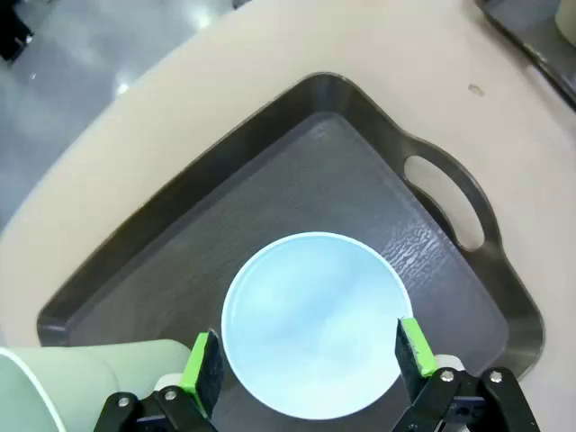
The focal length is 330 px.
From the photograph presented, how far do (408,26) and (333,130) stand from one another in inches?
5.64

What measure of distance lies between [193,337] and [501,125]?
1.046 ft

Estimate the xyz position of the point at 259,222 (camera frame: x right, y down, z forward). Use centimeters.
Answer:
(-2.1, 0.2, 25.4)

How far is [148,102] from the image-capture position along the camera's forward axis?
0.306 m

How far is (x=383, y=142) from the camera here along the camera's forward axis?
23.9cm

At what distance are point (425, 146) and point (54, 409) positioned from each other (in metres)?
0.259

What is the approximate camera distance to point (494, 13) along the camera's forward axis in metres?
0.249

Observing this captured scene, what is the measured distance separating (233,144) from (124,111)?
0.517 feet

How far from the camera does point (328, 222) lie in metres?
0.244

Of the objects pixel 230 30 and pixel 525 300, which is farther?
pixel 230 30

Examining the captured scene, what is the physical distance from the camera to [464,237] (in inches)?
8.76

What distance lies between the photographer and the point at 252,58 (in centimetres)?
29.1

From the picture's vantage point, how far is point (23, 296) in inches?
11.78

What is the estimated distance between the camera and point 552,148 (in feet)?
0.728

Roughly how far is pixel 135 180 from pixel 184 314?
13.6cm

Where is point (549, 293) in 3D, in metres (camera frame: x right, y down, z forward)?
(0.217, 0.061, 0.203)

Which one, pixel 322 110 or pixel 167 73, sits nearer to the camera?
pixel 322 110

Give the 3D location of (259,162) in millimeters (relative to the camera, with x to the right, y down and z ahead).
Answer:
(-23, -48, 264)

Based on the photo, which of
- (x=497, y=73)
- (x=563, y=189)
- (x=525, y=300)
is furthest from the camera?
(x=497, y=73)

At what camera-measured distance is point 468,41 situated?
0.833 ft

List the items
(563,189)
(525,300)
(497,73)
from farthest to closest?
(497,73)
(563,189)
(525,300)

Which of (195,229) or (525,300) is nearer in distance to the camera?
(525,300)

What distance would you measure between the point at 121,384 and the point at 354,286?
5.59 inches
